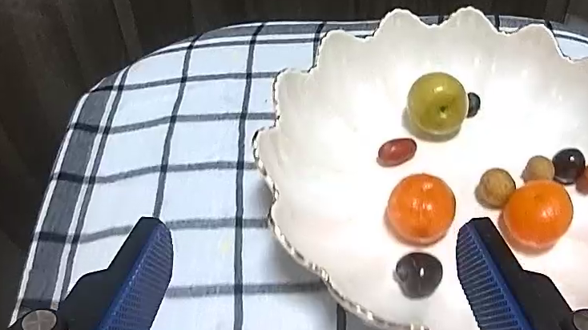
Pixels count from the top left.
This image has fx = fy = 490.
With the gripper at the image centre, which of its sides is more likely to bump the green apple, left or right?
[A] right
[B] left
[A] right
Which side, left or right, should the arm veer to avoid clipping the checked cloth at (x=176, y=160)?
[A] left
[B] right
[B] right
Which way should the green apple slide to reach the nearer side edge of the photo, left or right?
[A] left
[B] right
[B] right
